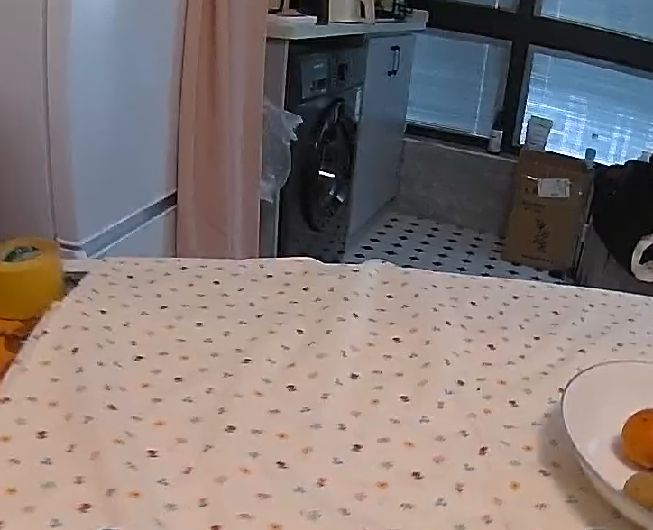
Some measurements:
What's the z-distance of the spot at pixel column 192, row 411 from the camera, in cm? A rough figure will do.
approximately 46 centimeters

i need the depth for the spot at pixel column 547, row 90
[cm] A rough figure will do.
approximately 281 centimeters

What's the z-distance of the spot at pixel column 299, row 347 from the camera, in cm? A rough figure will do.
approximately 55 centimeters

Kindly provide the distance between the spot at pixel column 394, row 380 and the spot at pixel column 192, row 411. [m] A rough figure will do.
approximately 0.16 meters

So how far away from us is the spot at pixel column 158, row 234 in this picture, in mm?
approximately 1338 millimeters

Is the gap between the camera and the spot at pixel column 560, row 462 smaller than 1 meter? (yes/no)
yes

